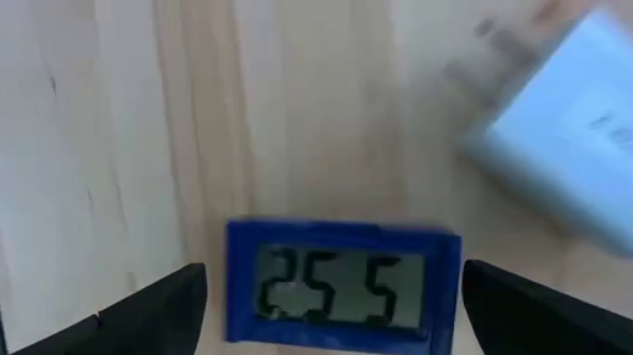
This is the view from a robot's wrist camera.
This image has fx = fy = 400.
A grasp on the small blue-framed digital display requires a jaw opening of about 0.04 meters.
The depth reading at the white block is 0.09 meters.
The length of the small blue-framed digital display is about 0.06 meters.
